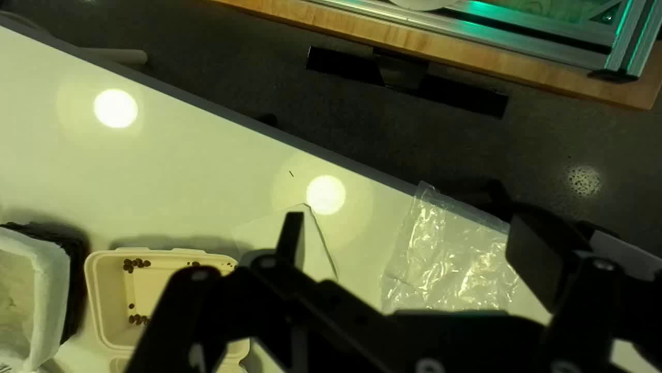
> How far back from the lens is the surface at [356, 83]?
1.36 m.
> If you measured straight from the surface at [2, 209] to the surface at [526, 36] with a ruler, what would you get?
0.83 m.
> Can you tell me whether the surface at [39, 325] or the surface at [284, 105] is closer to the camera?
The surface at [39, 325].
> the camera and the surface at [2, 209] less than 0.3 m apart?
No.
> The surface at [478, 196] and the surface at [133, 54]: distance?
1.34 m.
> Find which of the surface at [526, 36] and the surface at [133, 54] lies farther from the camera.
The surface at [133, 54].
